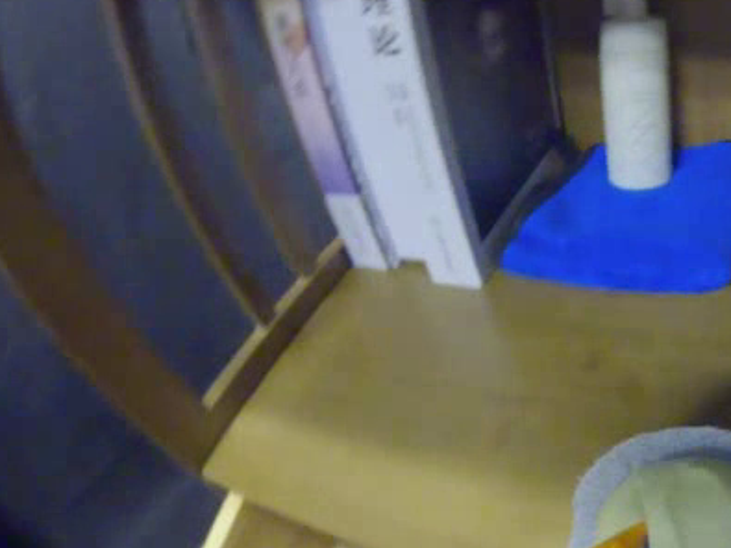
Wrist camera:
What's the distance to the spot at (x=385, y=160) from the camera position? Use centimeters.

around 32.7 cm

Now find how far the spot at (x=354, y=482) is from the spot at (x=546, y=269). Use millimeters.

around 172 mm

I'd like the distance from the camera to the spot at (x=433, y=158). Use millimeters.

around 304 mm

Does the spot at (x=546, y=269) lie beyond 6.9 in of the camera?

yes

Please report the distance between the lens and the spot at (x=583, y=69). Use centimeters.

around 38.0 cm

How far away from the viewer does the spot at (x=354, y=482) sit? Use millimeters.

around 273 mm

